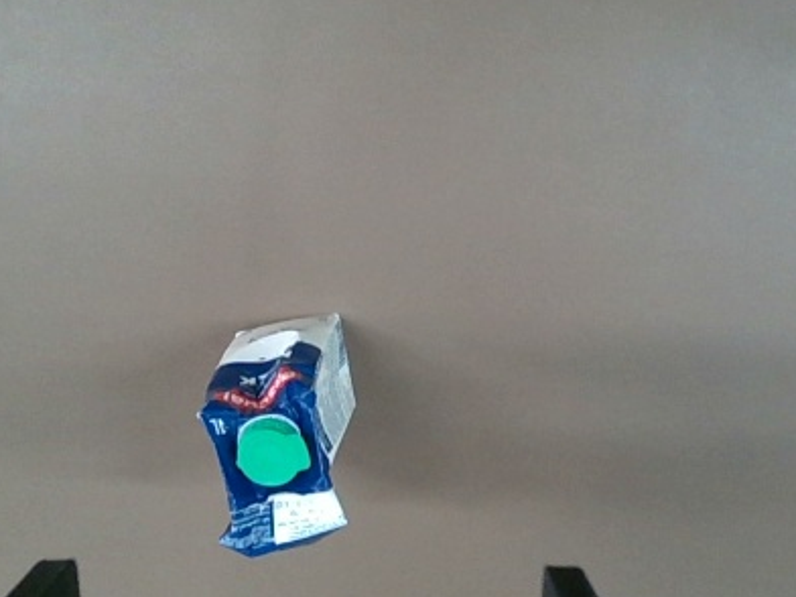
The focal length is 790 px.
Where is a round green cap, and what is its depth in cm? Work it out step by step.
Position in the image: (273, 449)
Opposite edges: (273, 415), (273, 486)
Apparent size = 486 - 415 = 71 px
Real size ≈ 3.4 cm
Distance from the camera = focal length × real size / apparent size = 790 × 3.4 / 71 = 37.8 cm
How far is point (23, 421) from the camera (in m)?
0.572
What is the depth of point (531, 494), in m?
0.581
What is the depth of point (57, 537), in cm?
58.8
